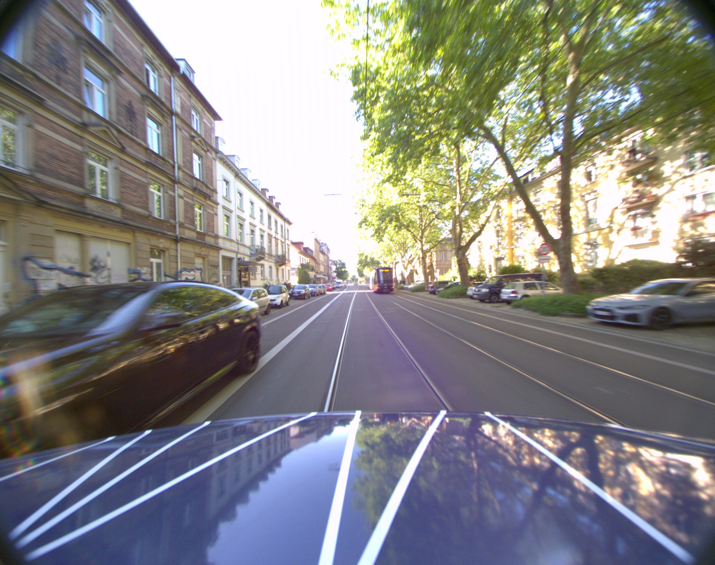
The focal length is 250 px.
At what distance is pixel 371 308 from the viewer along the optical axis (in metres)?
15.8

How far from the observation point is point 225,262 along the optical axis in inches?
864

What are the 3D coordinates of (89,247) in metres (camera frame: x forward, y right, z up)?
(10.83, -11.62, 1.65)

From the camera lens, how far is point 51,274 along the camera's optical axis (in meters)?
9.16

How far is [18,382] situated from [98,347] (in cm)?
60

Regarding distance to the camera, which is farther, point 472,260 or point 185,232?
point 472,260

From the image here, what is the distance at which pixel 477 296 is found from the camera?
1746 cm

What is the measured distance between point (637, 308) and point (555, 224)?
23.2 metres

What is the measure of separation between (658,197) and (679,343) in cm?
1767

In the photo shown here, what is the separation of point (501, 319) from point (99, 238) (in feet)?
59.2

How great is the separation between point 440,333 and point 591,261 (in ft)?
78.3

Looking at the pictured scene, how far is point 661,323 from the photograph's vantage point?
7426mm

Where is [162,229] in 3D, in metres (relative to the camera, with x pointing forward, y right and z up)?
(14.57, -11.41, 3.26)

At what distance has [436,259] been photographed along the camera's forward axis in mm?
63207

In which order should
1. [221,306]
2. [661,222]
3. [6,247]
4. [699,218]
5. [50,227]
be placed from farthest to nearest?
[661,222]
[699,218]
[50,227]
[6,247]
[221,306]

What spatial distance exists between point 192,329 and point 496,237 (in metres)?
39.8

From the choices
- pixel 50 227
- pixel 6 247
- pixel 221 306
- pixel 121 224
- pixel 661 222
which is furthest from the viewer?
pixel 661 222

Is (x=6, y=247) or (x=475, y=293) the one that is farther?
(x=475, y=293)

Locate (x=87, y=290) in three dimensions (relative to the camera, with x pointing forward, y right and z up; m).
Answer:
(10.49, -11.35, -0.22)

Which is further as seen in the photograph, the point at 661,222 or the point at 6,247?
the point at 661,222

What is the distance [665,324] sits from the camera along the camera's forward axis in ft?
24.4

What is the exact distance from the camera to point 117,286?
12068 millimetres

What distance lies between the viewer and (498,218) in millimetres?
35260
